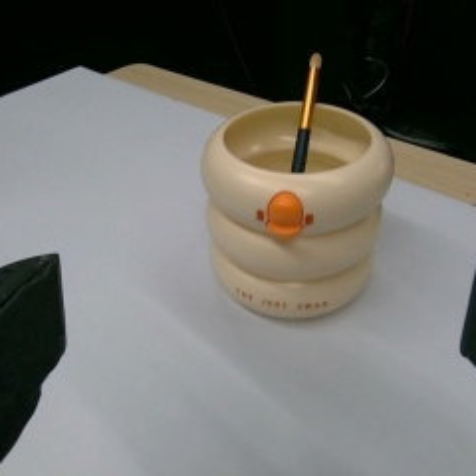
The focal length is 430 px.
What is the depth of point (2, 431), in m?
0.067
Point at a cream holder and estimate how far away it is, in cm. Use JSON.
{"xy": [294, 223], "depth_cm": 20.0}
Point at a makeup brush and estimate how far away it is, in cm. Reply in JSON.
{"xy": [302, 135], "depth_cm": 24.0}
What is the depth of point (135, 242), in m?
0.323
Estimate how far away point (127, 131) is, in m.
0.460
